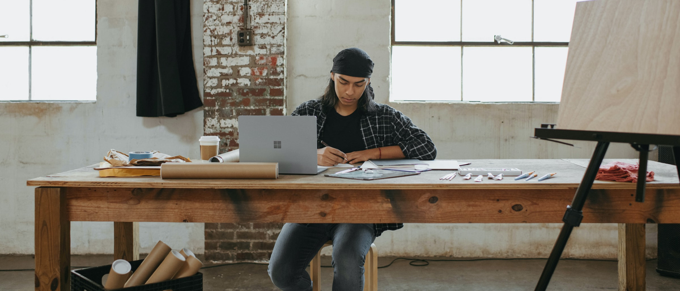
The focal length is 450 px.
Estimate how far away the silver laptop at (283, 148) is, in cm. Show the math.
Edges: (239, 144), (317, 145)
Actual size ≈ 26.4 cm
Apparent size = √((317 - 239)² + (145 - 144)²) = 78 px
Depth = focal length · actual size / apparent size = 450 · 26.4 / 78 = 152.3 cm
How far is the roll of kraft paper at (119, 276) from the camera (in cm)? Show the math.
Edges: (124, 259), (112, 289)
Actual size ≈ 10.9 cm
Apparent size = √((124 - 112)² + (289 - 259)²) = 32 px
Depth = focal length · actual size / apparent size = 450 · 10.9 / 32 = 153.3 cm
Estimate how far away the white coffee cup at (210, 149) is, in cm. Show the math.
Edges: (208, 135), (208, 161)
Actual size ≈ 10.3 cm
Apparent size = 161 - 135 = 26 px
Depth = focal length · actual size / apparent size = 450 · 10.3 / 26 = 178.3 cm
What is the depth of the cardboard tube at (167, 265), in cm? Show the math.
Edges: (175, 250), (148, 284)
Actual size ≈ 14.7 cm
Apparent size = √((175 - 148)² + (284 - 250)²) = 43 px
Depth = focal length · actual size / apparent size = 450 · 14.7 / 43 = 153.8 cm
